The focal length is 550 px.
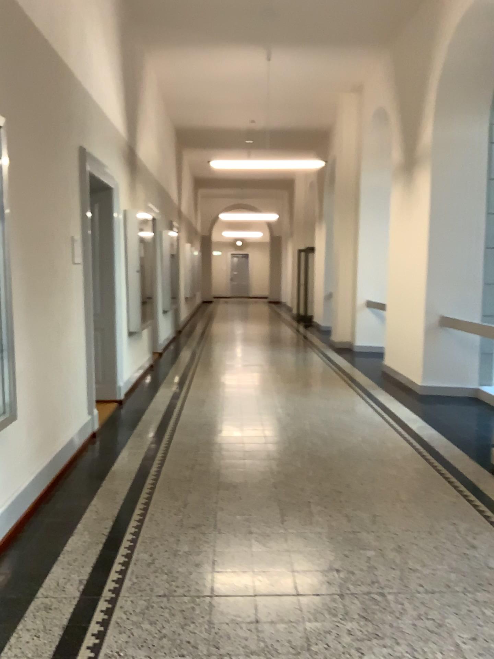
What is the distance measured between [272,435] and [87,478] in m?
1.69

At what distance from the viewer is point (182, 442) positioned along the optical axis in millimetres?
4691

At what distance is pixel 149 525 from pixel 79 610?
0.81 m

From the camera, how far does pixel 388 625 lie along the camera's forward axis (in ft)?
7.64

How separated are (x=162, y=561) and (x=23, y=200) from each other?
216 cm

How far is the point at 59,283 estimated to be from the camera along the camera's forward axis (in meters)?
3.99

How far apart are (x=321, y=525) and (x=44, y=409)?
6.29ft

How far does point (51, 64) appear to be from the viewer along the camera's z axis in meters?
3.84

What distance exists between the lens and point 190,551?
2920 mm

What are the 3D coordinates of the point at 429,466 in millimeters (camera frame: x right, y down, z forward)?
(1369, 1043, 4176)

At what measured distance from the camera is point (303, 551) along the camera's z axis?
115 inches

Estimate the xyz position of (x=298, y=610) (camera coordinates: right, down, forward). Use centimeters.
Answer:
(22, 124, 243)

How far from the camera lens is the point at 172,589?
8.44ft

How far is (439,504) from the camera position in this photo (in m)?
3.51

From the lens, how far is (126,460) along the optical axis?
4.25 metres

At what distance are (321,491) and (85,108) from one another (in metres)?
3.69

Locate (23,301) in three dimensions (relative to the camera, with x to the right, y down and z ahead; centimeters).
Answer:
(-132, -15, 325)

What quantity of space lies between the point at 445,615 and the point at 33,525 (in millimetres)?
2227
